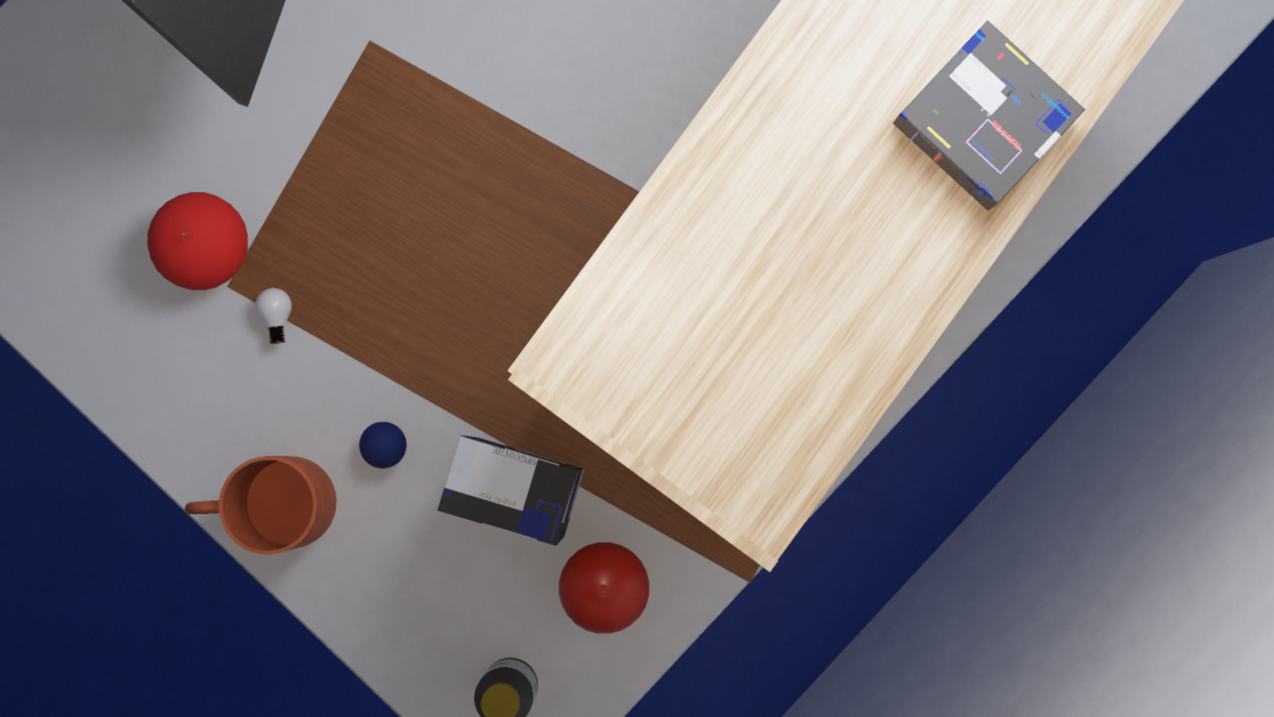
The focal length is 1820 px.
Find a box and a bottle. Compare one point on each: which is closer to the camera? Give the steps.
Box: pixel (988, 116), depth ≈ 109.1 cm
Bottle: pixel (506, 689), depth ≈ 143.2 cm
Comparison: 109.1 < 143.2
Closer to the camera: box
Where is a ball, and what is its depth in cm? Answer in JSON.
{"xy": [382, 445], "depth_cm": 151.9}
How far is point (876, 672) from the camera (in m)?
2.151
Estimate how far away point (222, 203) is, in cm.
151.6
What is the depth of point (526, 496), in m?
1.398
